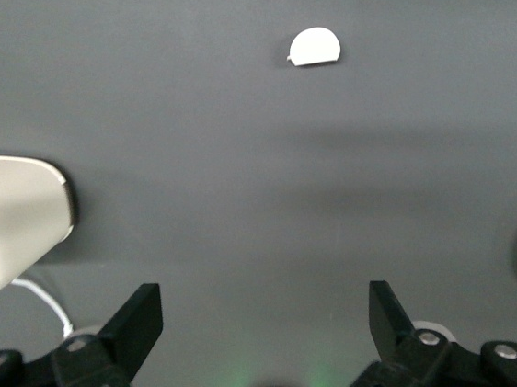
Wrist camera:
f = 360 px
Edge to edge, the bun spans 2.5 inches.
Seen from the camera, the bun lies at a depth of 18.0 inches.
